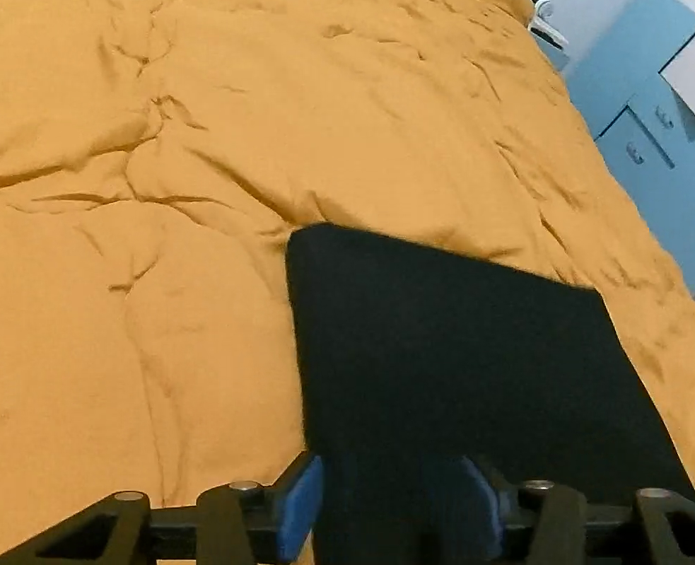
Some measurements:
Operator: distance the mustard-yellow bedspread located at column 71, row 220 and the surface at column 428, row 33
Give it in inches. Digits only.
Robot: 24.3
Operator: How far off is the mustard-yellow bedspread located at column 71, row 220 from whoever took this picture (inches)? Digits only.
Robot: 8.9
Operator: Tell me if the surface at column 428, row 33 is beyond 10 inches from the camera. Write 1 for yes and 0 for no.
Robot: 1
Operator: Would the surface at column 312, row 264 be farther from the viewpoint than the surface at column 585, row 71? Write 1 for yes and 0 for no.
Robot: 0
